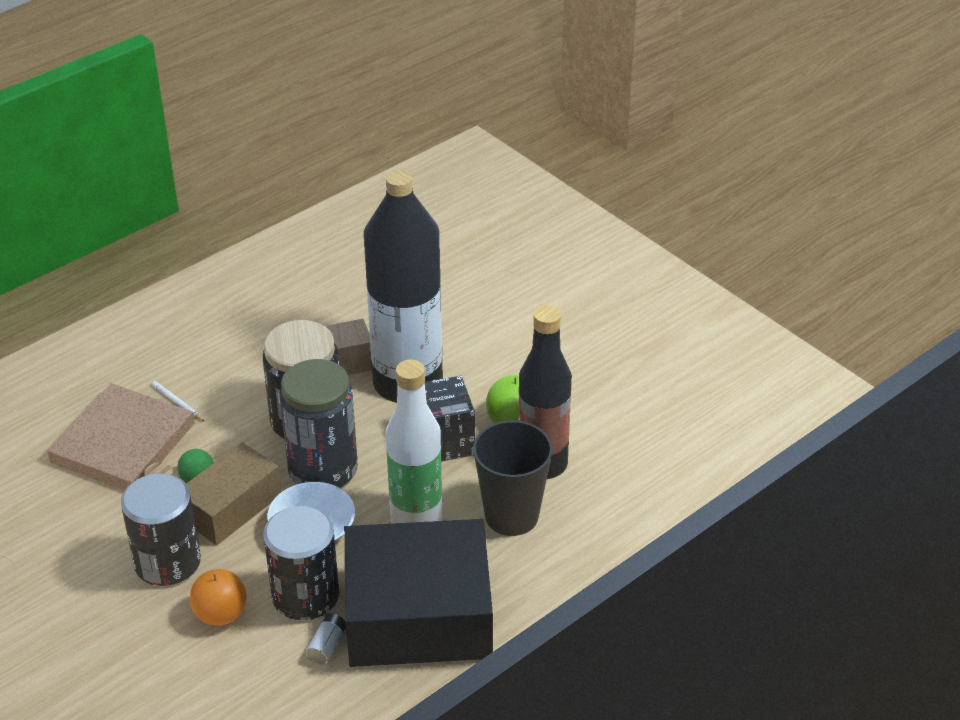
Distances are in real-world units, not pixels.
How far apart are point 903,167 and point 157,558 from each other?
2.536 m

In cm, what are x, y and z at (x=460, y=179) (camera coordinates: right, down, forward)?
(-2.8, -25.9, 242.5)

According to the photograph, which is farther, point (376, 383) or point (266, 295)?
point (266, 295)

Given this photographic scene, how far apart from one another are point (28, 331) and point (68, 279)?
176 millimetres

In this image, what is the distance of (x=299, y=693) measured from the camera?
5.762 ft

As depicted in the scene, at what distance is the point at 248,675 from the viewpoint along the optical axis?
177.4 centimetres

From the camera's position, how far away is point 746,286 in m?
3.572

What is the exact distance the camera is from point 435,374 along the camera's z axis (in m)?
2.071

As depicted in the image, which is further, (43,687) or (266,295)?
(266,295)

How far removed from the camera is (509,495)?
6.100 ft

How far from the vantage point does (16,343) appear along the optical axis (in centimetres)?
344.5

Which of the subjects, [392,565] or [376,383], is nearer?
[392,565]

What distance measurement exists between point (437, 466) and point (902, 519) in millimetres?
500

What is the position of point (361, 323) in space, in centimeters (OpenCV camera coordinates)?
(-14.9, -4.6, 212.0)

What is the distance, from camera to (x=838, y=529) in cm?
162.0

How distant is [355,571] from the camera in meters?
1.781

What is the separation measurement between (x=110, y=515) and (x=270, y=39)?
257.0 cm

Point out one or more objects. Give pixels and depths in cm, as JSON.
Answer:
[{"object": "cup", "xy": [512, 456], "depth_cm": 192.4}]
